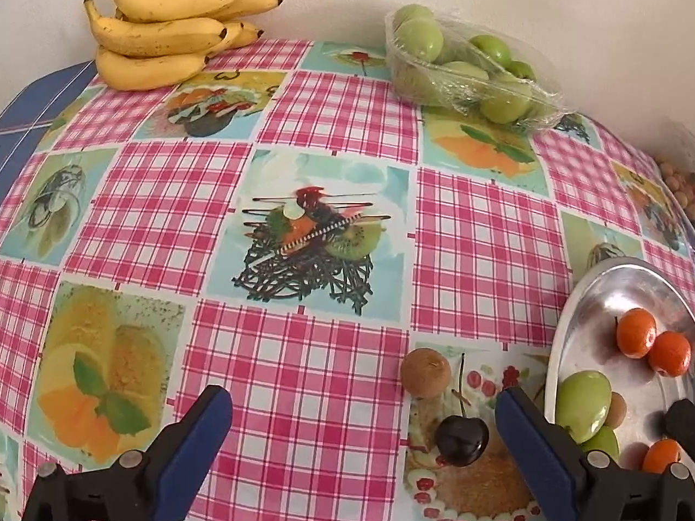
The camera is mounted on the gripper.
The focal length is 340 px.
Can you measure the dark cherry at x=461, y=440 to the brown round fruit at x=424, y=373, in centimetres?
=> Roughly 4.0 centimetres.
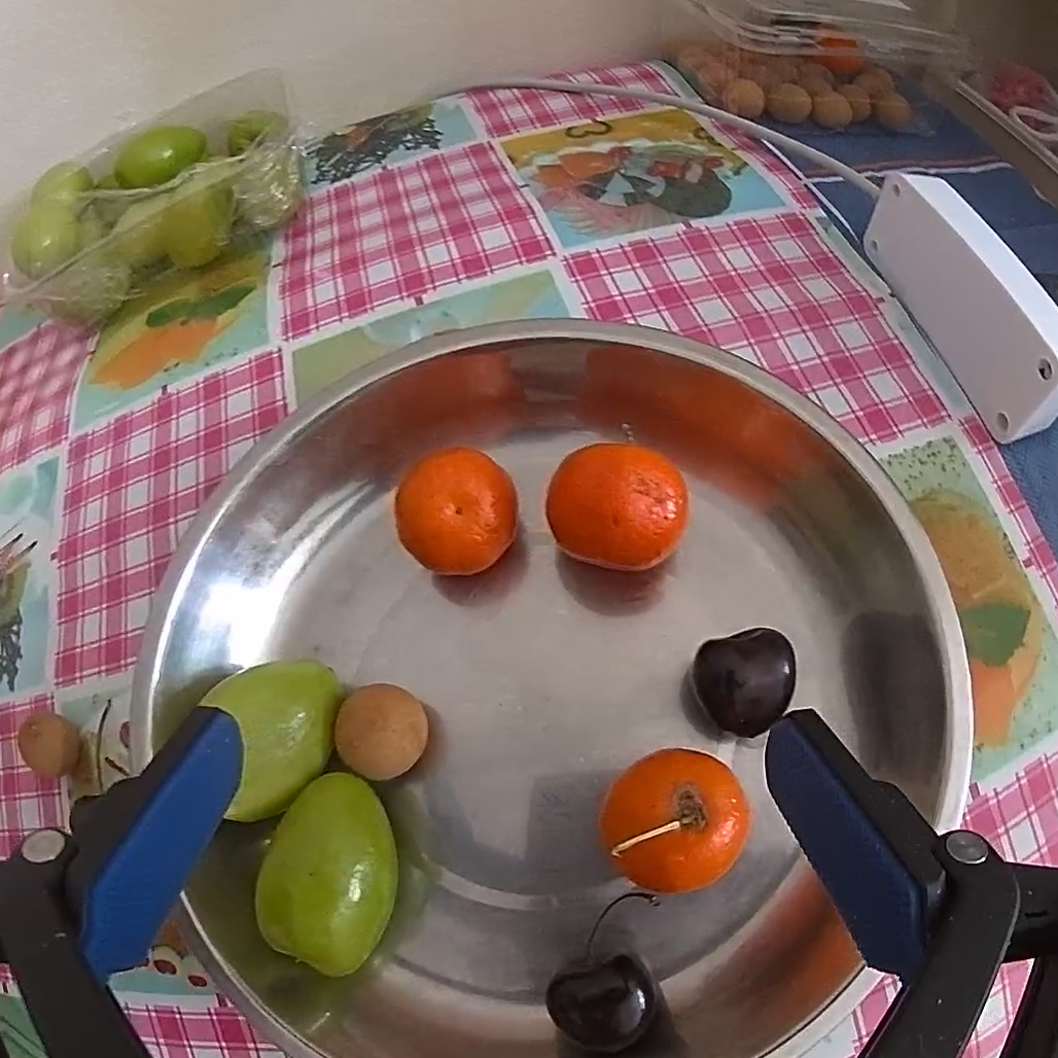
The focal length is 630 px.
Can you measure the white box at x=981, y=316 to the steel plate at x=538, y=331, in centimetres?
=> Roughly 17.2 centimetres.
